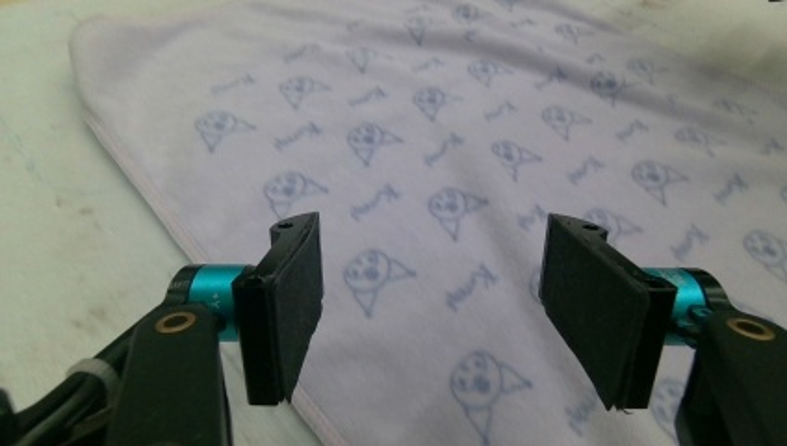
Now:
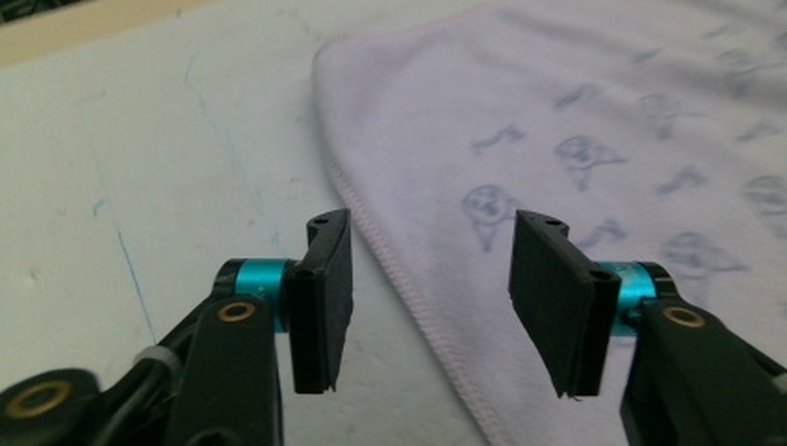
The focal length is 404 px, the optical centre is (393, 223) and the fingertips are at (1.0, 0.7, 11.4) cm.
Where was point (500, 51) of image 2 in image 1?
[249, 30]
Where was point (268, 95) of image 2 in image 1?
[30, 71]
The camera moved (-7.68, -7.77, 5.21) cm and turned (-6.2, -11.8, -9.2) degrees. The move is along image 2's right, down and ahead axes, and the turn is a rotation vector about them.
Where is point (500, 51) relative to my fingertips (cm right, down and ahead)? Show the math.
In image 1: (249, 30)
Lens distortion: small
With the camera's turn undone = (249, 30) rotated by (6.2, 11.8, 9.2) degrees = (367, -31)
Disparity in x = 367 − 500 = -133 px
Pixels from centre = 367 − 393 = -26 px
Depth = (focal length × move right − pixels from centre × move ahead) ÷ disparity = (404 × (-7.68) − (-26) × 5.21) ÷ (-133) = (-3102.72 − (-135.46)) ÷ (-133) = -2967.26 ÷ (-133) = 22.3 cm
Right of the camera = (x − centre x) × depth ÷ focal length = (500 − 393) × 22.3 ÷ 404 = 5.9 cm
Down from the camera = (y − centre y) × depth ÷ focal length = (51 − 223) × 22.3 ÷ 404 = -9.5 cm
From the fingertips = (right, down, depth) − fingertips = (5.9, -9.5, 22.3) − (1.0, 0.7, 11.4) = (4.9, -10.2, 10.9) cm
Is that point where the fingertips would close? no
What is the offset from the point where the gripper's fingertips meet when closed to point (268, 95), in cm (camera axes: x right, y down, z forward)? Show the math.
In image 1: (30, 71)
Lens distortion: small
With the camera's turn undone = (30, 71) rotated by (6.2, 11.8, 9.2) degrees = (173, -1)
Disparity in y = -1 − 95 = -96 px
Pixels from centre = -1 − 223 = -224 px
Depth = (focal length × move down − pixels from centre × move ahead) ÷ disparity = (404 × (-7.77) − (-224) × 5.21) ÷ (-96) = (-3139.08 − (-1167.04)) ÷ (-96) = -1972.04 ÷ (-96) = 20.5 cm
Right of the camera = (x − centre x) × depth ÷ focal length = (268 − 393) × 20.5 ÷ 404 = -6.3 cm
Down from the camera = (y − centre y) × depth ÷ focal length = (95 − 223) × 20.5 ÷ 404 = -6.5 cm
From the fingertips = (right, down, depth) − fingertips = (-6.3, -6.5, 20.5) − (1.0, 0.7, 11.4) = (-7.3, -7.2, 9.1) cm
Is that point where the fingertips would close? no
